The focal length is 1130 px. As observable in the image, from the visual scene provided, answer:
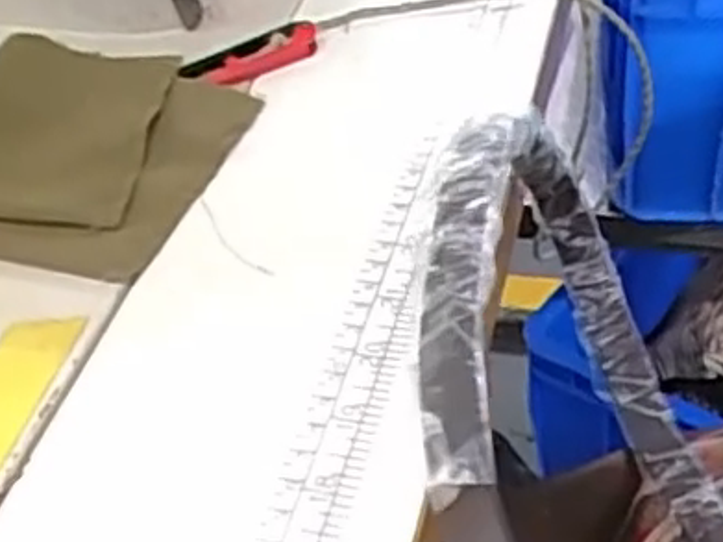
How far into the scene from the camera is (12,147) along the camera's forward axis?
15.89 inches

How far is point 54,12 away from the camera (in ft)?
1.59

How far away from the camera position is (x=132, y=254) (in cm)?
37.5

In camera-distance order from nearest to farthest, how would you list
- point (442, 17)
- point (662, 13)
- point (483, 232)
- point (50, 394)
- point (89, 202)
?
1. point (483, 232)
2. point (50, 394)
3. point (89, 202)
4. point (442, 17)
5. point (662, 13)

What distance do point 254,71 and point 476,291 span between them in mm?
217

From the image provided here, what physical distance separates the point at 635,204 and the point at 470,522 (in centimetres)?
55.0

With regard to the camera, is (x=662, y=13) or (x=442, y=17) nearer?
(x=442, y=17)

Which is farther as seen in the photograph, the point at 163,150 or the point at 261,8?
the point at 261,8

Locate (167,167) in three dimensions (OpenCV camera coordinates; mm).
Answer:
(-70, -37, 404)

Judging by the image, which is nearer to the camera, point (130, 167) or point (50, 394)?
point (50, 394)

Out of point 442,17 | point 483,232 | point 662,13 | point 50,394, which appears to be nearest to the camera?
point 483,232

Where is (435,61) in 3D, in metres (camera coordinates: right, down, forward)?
(0.032, -0.091, 0.492)

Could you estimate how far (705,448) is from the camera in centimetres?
42.2

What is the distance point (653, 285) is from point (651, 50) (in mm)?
416

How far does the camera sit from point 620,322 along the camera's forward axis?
42.1 centimetres

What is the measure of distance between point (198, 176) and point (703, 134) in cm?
40.5

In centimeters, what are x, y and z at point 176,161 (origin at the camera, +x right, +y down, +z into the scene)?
(-6.7, -3.9, 40.7)

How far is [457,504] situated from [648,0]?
1.618 ft

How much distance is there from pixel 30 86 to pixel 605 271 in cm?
22.8

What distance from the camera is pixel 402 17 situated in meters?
0.48

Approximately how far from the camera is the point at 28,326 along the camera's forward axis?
0.35 meters

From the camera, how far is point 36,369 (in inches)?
13.40

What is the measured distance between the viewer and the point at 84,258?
0.38 metres
